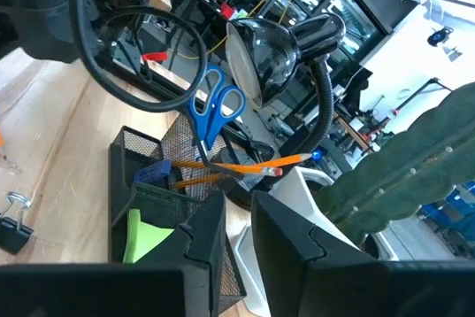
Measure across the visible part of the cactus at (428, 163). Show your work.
Actual span ≈ 6.4 cm
Edge pixels: (405, 131), (449, 192)
Span in the image = √((449 - 405)² + (192 - 131)²) = 75 px
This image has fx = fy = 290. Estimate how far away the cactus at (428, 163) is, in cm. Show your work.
Distance from the camera = focal length × actual span / span in the image = 290 × 6.4 / 75 = 24.7 cm
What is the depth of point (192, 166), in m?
0.312
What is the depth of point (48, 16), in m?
0.210
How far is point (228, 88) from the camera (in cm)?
34.6
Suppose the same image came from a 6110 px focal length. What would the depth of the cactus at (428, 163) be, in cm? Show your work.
Distance from the camera = focal length × actual span / span in the image = 6110 × 6.4 / 75 = 521.4 cm
